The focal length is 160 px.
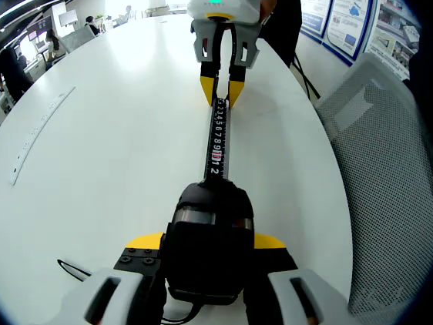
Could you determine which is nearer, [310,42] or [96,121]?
[96,121]

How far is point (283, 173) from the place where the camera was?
0.610 feet

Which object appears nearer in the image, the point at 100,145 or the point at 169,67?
the point at 100,145

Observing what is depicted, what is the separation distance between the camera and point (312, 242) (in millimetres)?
141

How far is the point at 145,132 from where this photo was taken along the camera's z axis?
0.656ft

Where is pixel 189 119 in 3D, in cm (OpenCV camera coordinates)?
(-3.7, -6.1, 21.9)

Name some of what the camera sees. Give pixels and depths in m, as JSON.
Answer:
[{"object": "black tape measure case", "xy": [208, 238], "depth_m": 0.067}]

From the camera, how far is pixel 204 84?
0.209 meters

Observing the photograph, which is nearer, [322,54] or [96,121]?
[96,121]

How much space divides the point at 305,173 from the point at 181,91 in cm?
23.2

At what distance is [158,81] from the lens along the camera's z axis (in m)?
0.270

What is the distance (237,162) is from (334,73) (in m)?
1.928

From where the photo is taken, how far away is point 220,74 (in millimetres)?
301

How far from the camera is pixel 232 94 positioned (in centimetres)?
21.4

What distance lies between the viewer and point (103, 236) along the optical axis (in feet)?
0.407

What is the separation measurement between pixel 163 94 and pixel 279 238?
26.5 cm

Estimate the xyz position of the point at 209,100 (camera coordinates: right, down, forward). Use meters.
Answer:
(-0.011, -0.091, 0.230)

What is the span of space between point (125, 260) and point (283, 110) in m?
0.287
